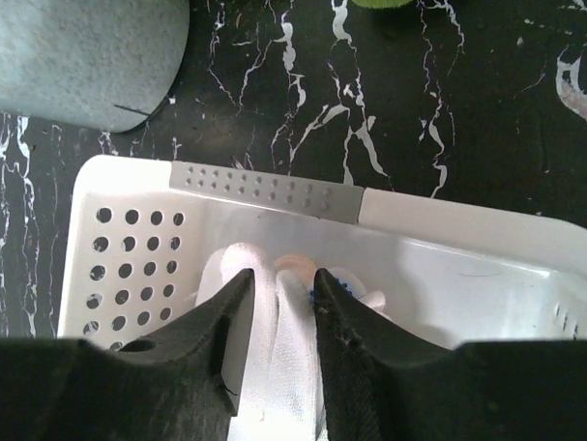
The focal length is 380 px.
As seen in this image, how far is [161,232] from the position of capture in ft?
0.714

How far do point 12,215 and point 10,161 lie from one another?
56 millimetres

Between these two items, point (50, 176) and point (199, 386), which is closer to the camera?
point (199, 386)

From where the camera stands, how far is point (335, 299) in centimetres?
10.8

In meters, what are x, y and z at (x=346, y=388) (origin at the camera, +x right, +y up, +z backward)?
(0.012, -0.037, -0.082)

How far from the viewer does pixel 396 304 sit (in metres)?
0.181

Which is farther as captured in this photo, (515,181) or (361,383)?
(515,181)

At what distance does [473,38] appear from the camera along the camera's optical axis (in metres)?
0.172

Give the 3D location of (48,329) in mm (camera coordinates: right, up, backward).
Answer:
(-226, -101, -344)

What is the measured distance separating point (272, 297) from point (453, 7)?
0.157 m

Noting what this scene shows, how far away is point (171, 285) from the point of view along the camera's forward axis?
23.4 centimetres

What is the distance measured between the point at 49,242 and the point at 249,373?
0.278 m

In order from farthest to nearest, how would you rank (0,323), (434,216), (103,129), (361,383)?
(0,323) > (103,129) > (434,216) > (361,383)

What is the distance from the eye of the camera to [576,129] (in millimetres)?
152

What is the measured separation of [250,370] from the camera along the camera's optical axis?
0.545ft

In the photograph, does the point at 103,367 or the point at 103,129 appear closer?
the point at 103,367

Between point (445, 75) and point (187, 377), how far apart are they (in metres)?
0.174

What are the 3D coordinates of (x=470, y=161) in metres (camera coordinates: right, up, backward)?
(0.080, 0.027, -0.171)

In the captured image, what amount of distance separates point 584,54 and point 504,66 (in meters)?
0.028

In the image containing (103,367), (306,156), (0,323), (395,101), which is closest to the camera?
(103,367)

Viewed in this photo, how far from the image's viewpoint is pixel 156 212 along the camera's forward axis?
0.709ft

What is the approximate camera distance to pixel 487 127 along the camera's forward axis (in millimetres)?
168
